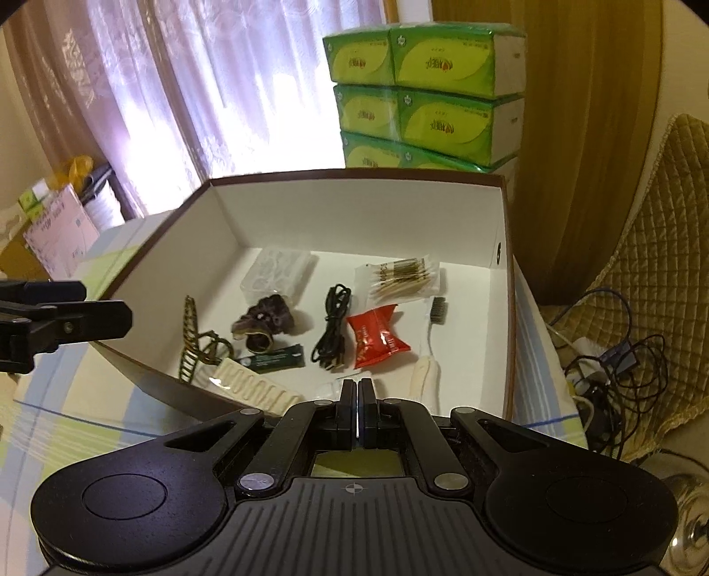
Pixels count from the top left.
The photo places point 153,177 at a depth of 1.309 m.
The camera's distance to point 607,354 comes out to 0.457 m.
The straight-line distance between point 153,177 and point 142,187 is 0.097 m.
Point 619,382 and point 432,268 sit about 0.539 m from each other.
